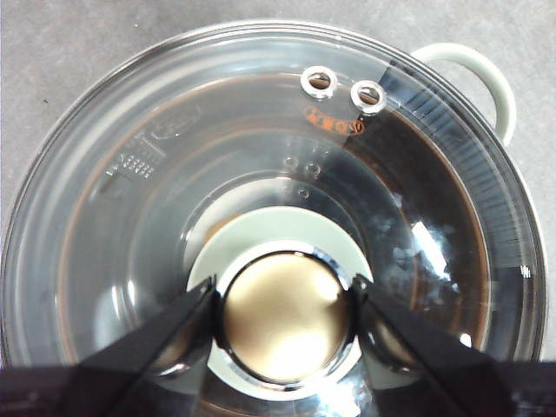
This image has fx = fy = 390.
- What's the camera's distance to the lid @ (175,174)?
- approximately 220 millimeters
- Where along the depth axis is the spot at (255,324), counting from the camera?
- approximately 96 millimeters
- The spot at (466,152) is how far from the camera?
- approximately 189 millimeters
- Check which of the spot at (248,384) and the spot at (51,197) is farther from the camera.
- the spot at (51,197)
